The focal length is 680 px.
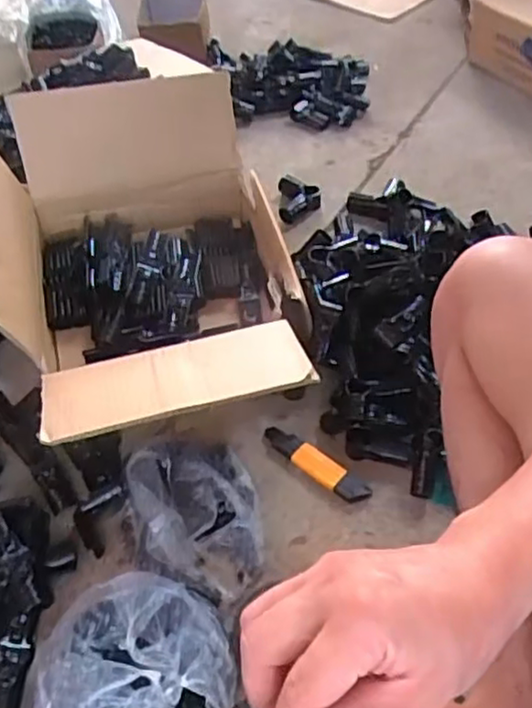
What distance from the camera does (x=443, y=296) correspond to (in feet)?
1.840

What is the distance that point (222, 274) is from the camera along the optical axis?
3.256 ft

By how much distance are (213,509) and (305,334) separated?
9.88 inches

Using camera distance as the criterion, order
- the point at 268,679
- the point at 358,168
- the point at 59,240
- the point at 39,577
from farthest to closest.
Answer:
the point at 358,168
the point at 59,240
the point at 39,577
the point at 268,679

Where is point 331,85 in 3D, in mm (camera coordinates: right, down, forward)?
(133, -550, 1405)

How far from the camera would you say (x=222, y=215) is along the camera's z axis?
1083mm

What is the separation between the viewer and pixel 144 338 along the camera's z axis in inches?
37.00

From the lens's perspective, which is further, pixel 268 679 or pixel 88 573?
pixel 88 573

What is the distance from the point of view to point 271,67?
1473mm

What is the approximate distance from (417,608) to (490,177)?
1083mm

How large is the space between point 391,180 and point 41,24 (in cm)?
115.7

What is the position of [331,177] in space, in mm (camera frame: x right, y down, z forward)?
(120, -321, 1249)

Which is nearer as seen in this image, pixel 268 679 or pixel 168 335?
pixel 268 679

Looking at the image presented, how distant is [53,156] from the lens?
3.288 feet

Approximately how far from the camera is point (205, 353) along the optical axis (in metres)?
0.812

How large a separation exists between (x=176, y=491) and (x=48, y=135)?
21.34 inches

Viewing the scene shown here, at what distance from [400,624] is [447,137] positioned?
118.7 cm

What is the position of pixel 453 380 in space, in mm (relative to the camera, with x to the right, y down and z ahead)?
(148, 21, 537)

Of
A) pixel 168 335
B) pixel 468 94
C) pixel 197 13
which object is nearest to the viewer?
pixel 168 335

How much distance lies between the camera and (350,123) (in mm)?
1368

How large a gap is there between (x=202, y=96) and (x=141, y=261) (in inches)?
10.41

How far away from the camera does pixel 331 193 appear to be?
3.989 feet

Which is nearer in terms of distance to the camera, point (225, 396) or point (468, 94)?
point (225, 396)
